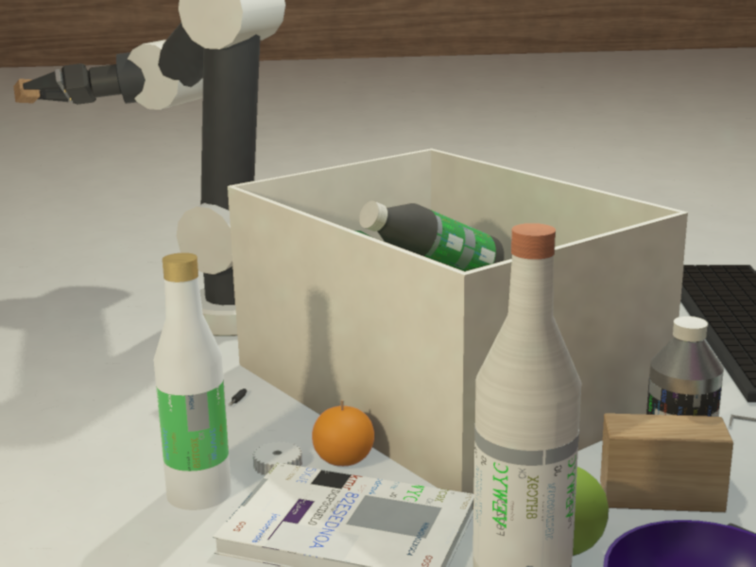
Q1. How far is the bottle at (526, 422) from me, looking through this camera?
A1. 73.2 cm

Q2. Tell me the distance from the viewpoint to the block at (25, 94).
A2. 140.9 cm

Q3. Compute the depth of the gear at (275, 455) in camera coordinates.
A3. 101.8 cm

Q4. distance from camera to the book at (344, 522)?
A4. 90.0 cm

